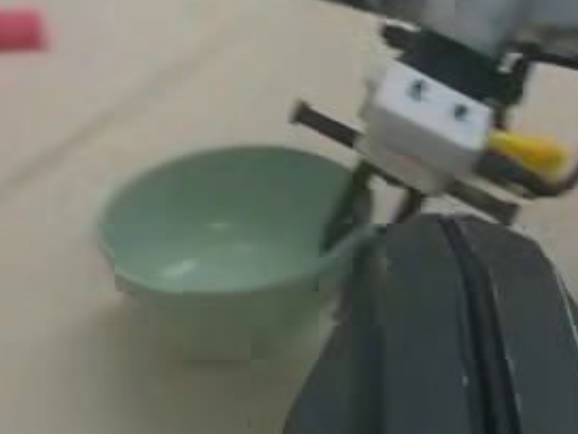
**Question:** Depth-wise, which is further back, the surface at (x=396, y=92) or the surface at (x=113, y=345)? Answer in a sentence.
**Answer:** The surface at (x=113, y=345) lies farther out.

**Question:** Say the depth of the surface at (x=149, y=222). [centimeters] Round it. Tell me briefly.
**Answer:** 41 cm from the camera.

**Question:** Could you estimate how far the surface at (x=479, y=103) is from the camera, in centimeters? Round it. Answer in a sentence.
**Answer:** That's 35 cm.

